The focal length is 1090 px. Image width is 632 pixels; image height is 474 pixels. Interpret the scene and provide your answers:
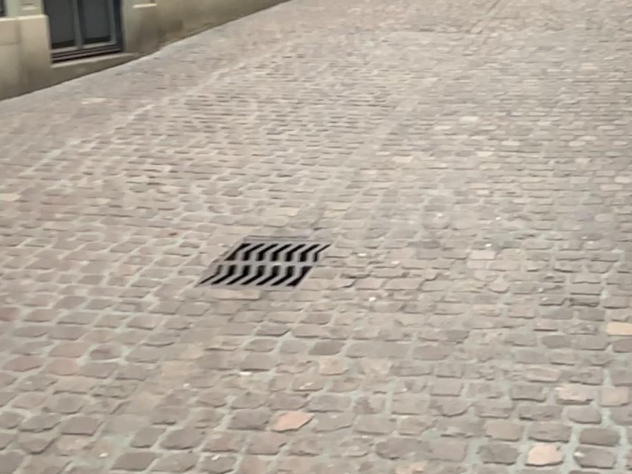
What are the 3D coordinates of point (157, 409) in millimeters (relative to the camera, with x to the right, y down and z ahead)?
(-425, 468, 3058)

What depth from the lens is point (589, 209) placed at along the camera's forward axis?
4370 millimetres

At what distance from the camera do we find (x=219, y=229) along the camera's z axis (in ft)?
14.8

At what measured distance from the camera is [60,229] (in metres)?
4.62

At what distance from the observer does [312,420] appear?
2.92 m

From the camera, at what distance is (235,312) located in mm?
3673

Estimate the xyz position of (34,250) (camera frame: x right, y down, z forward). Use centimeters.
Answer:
(-108, 5, 439)

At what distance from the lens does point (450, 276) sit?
12.5ft

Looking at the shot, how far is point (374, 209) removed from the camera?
15.1 ft

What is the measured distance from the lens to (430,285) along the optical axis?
374cm

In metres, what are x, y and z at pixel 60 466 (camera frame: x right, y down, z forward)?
(-0.63, 0.57, 2.82)

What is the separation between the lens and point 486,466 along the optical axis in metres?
2.62
